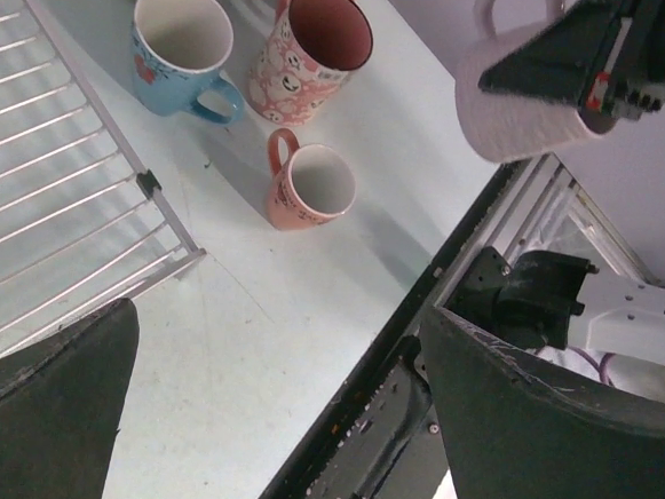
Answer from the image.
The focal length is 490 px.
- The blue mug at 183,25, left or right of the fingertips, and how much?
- Left: 8.6 centimetres
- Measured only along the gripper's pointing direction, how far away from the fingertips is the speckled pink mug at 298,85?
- 33.7 centimetres
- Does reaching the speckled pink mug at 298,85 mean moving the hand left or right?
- Right
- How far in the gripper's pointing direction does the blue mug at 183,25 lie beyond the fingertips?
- 36.1 centimetres
